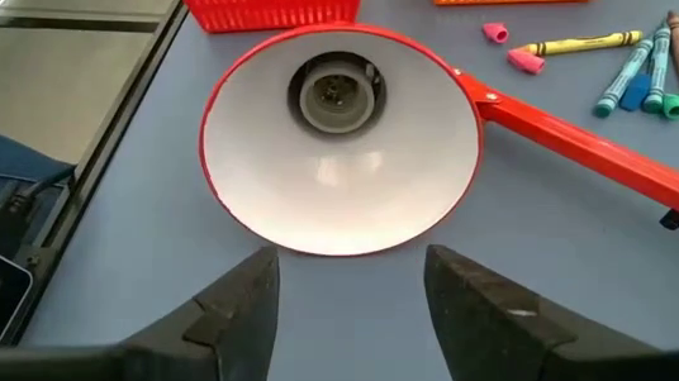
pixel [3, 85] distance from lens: 141.4 centimetres.
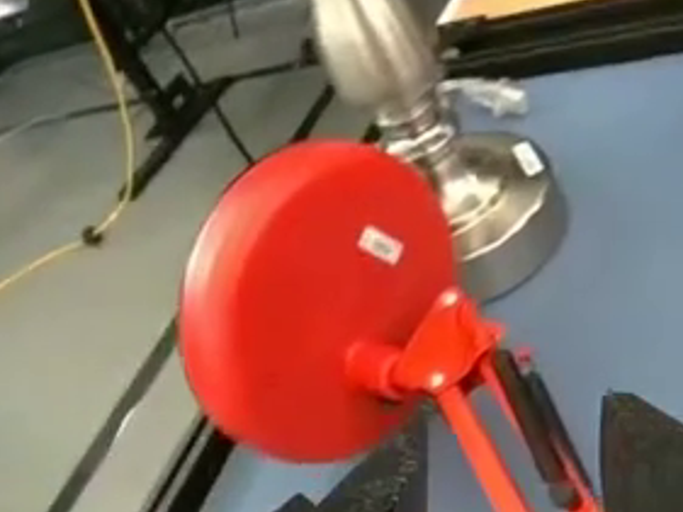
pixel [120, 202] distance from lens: 285.6 centimetres.
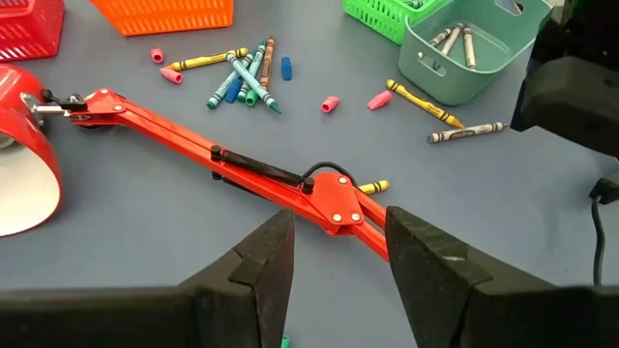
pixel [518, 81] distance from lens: 35.4 centimetres.
